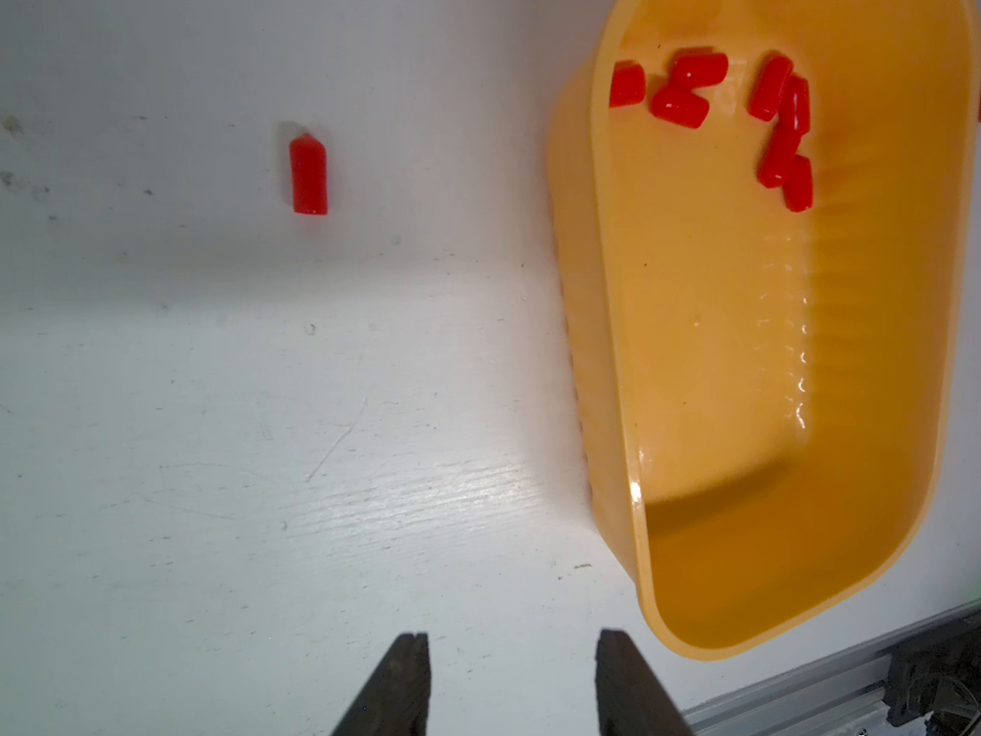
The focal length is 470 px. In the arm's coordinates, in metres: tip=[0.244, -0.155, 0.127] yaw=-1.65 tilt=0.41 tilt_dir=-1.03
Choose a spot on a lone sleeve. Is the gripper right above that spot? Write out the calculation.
Lone sleeve: pixel (308, 176)
Where the gripper would land: (425, 451)
Offset right in the picture ≈ -0.037 m
Offset up in the picture ≈ 0.101 m
Picture right, in the arm's axes = (cos(yaw), sin(yaw)) = (cos(-1.65), sin(-1.65)) = (-0.079, -0.997)
Picture up, in the arm's axes = (-sin(yaw), cos(yaw)) = (0.997, -0.079)
Move = offset right × picture right + offset up × picture up = -0.037 × (-0.079, -0.997) + 0.101 × (0.997, -0.079) = (0.104, 0.029) m
Goal = tip + move = (0.244, -0.155) + (0.104, 0.029) = (0.348, -0.126) m
Distance to move = √(0.104² + 0.029²) = 0.108 m
Lined up (within 0.02 m)? 0.108 ≥ 0.02, so no
